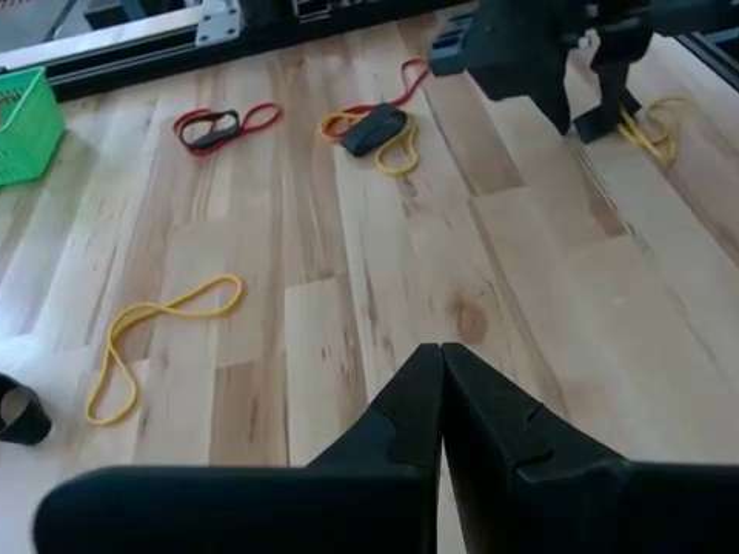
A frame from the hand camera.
From the viewpoint of this photo, pixel (x=227, y=322) is 322 millimetres away.
The distance between the lens and pixel (x=619, y=90) is 317 millimetres.
Of pixel (x=176, y=139) and pixel (x=328, y=228), the more distant from the viewpoint is pixel (x=176, y=139).
The distance between the camera and pixel (x=30, y=193) comes out to 465 millimetres.
